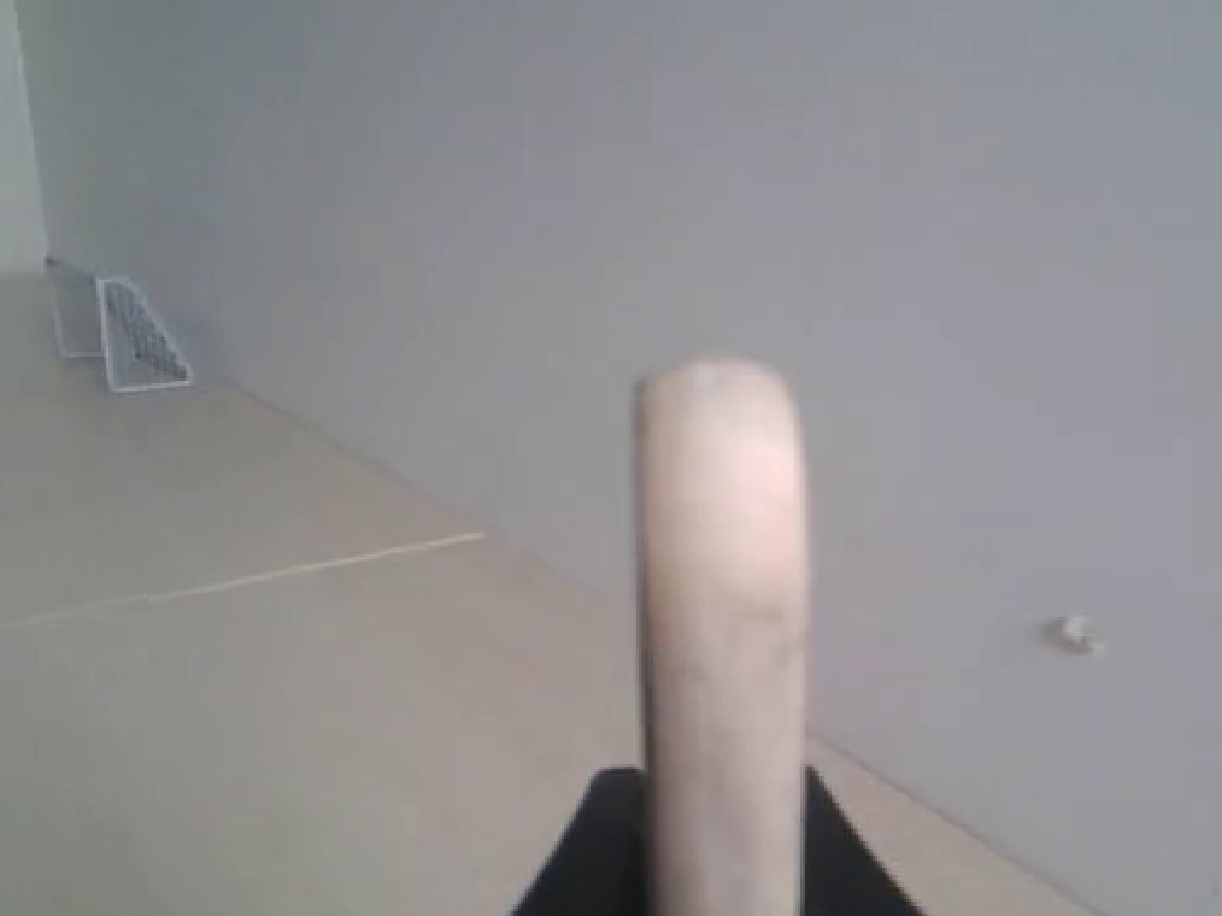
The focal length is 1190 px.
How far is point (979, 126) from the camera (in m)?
0.510
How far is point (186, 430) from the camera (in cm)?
117.9
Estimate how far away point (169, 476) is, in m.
1.045
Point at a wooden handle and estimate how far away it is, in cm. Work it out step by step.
Pixel: (719, 439)
Edges: (646, 756), (800, 752)
Size in the image = √((800 - 646)² + (756 - 752)²) = 154 px
Physical size ≈ 1.0 cm
Depth = focal length · physical size / size in the image = 1190 · 1.0 / 154 = 7.7 cm
